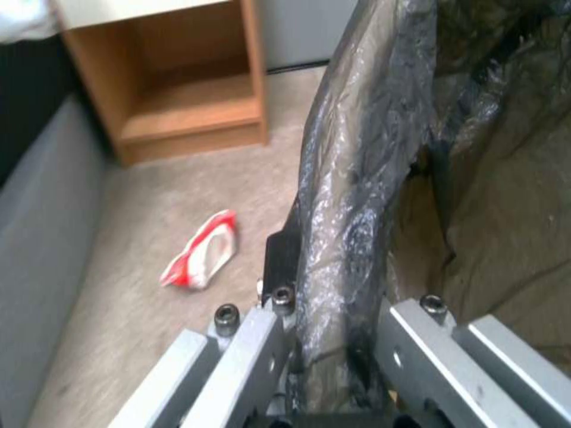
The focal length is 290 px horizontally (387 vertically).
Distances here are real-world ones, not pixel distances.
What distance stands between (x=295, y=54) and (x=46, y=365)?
90.9cm

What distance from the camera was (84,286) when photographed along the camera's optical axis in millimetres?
601

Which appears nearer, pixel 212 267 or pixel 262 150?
pixel 212 267

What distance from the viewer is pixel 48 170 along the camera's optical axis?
55.6 cm

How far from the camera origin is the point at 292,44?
98.1 centimetres

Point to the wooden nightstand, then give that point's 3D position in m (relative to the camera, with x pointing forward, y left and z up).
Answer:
(178, 89), at (0.897, 0.326, 0.294)

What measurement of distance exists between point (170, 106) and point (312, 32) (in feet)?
1.615

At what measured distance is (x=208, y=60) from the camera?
3.249 feet

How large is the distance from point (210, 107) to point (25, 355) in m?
0.574

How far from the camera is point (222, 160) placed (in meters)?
0.785

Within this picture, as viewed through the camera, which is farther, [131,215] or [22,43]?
[131,215]

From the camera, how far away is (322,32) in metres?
0.966

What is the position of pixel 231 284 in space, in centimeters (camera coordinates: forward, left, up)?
(56.9, 10.2, -9.9)

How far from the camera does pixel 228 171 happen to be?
2.481 ft

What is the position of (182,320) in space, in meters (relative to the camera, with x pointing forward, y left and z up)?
(0.542, 0.188, -0.145)

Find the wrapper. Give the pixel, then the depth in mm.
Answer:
(203, 253), 548 mm

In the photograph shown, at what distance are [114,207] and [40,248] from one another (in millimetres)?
220

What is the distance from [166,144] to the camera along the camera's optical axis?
2.643 ft
